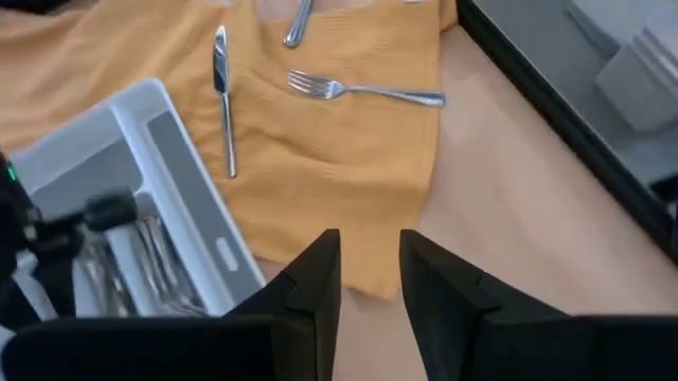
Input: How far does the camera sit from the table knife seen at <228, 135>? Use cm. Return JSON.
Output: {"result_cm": 42.5}
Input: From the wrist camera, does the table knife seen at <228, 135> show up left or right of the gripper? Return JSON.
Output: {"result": "left"}
